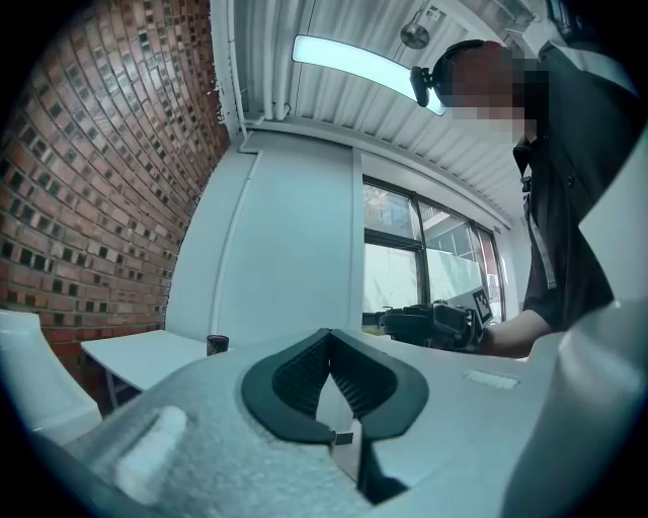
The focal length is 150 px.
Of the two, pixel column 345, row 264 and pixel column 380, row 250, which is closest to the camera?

Pixel column 345, row 264

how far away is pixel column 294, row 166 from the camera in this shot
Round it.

Around 127 cm

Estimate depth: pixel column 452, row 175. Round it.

Around 180 cm

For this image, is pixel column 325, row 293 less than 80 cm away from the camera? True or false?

False

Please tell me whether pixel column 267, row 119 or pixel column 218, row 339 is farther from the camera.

Pixel column 267, row 119

